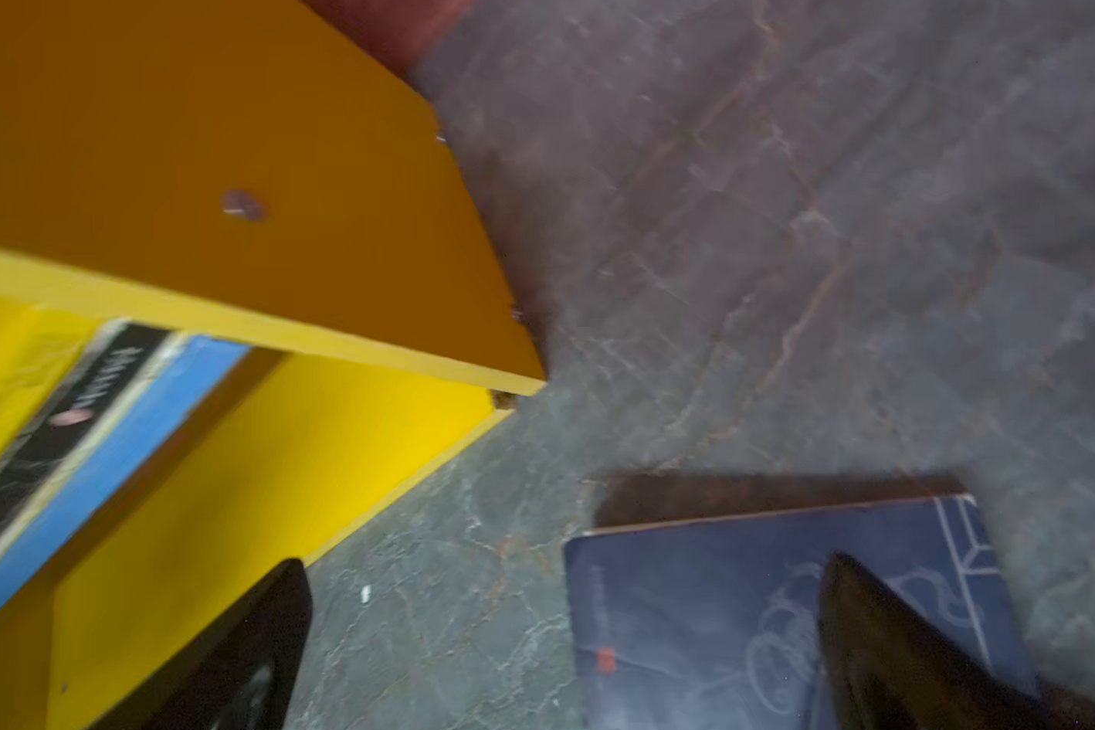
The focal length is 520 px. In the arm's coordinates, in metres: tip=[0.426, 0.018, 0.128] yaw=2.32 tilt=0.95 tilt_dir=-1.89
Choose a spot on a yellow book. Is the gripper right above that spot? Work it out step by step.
Yellow book: pixel (11, 354)
Going straight down, the gripper lands at: (722, 540)
Offset right in the picture ≈ -0.104 m
Offset up in the picture ≈ 0.044 m
Picture right, in the arm's axes = (cos(yaw), sin(yaw)) = (cos(2.32), sin(2.32)) = (-0.681, 0.732)
Picture up, in the arm's axes = (-sin(yaw), cos(yaw)) = (-0.732, -0.681)
Move = offset right × picture right + offset up × picture up = -0.104 × (-0.681, 0.732) + 0.044 × (-0.732, -0.681) = (0.039, -0.106) m
Goal = tip + move = (0.426, 0.018) + (0.039, -0.106) = (0.465, -0.088) m
Length of the move = √(0.039² + (-0.106)²) = 0.113 m
Lined up (within 0.02 m)? 0.113 ≥ 0.02, so no
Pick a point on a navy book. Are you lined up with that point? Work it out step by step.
Navy book: pixel (691, 599)
Going straight down, the gripper lands at: (722, 540)
Offset right in the picture ≈ -0.011 m
Offset up in the picture ≈ -0.017 m
Picture right, in the arm's axes = (cos(yaw), sin(yaw)) = (cos(2.32), sin(2.32)) = (-0.681, 0.732)
Picture up, in the arm's axes = (-sin(yaw), cos(yaw)) = (-0.732, -0.681)
Move = offset right × picture right + offset up × picture up = -0.011 × (-0.681, 0.732) + (-0.017) × (-0.732, -0.681) = (0.020, 0.004) m
Goal = tip + move = (0.426, 0.018) + (0.020, 0.004) = (0.446, 0.022) m
Length of the move = √(0.020² + 0.004²) = 0.02040 m
Lined up (within 0.02 m)? 0.02040 ≥ 0.02, so no
